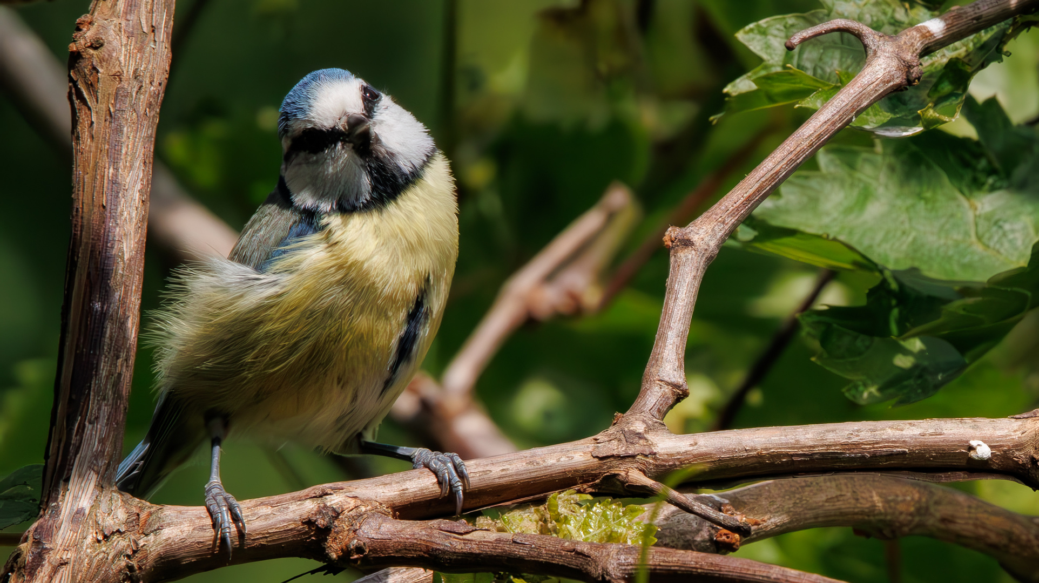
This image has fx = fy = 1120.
Q1. From this vantage point, how far off is the bird? I need it in centimetres. Roughly is fine. Reply in plain English.
A1. That's 20 cm.

Q2. Work out how far pixel x=677, y=59 is from the camera's viewpoint. I need it in centimetres. Roughly is fine. Reply in plain English.
A2. Pixel x=677, y=59 sits about 30 cm away.

Q3. What depth would a depth sensor at the camera report for pixel x=613, y=112? I need it in centimetres. Roughly is fine. Reply in plain English.
A3. Around 30 cm.

Q4. Could you check if pixel x=945, y=345 is closer to the camera than 10 cm?
A4. No.

Q5. Find out if pixel x=86, y=334 is farther than 7.6 cm from the camera
A5. Yes.

